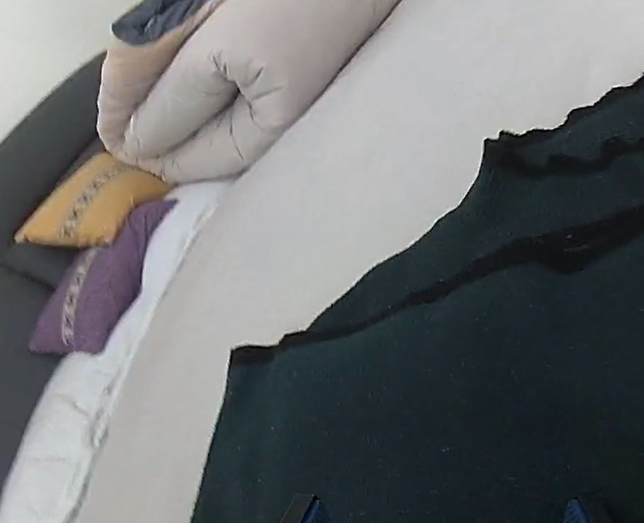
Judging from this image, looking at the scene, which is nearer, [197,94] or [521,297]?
[521,297]

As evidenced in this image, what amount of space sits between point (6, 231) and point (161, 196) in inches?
23.66

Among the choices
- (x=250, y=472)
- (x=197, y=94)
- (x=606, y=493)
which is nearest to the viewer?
(x=606, y=493)

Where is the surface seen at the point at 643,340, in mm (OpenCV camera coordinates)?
(89, 19, 127)

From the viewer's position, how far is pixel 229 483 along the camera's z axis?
24.4cm

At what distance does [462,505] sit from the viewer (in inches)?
5.50

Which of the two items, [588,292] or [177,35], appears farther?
[177,35]

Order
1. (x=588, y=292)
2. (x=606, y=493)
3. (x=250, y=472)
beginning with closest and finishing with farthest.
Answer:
(x=606, y=493) < (x=588, y=292) < (x=250, y=472)

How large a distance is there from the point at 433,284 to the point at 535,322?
6.3cm

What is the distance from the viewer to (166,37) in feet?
3.847

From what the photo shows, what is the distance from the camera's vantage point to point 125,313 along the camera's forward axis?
1.244 metres

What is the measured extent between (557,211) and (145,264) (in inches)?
49.24

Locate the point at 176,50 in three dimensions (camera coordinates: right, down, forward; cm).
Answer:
(-36.9, -52.1, 119.8)

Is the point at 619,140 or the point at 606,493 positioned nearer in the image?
the point at 606,493

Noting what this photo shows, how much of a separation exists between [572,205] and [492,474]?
0.362 ft

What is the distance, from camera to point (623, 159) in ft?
0.597

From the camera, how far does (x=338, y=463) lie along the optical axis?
195mm

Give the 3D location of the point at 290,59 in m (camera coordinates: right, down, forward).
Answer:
(-0.088, -0.453, 1.130)

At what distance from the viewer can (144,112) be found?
128.2 centimetres

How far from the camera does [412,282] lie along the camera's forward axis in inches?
9.33

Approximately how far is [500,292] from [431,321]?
0.032m

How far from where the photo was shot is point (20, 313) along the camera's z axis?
58.02 inches

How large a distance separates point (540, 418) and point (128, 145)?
4.844ft
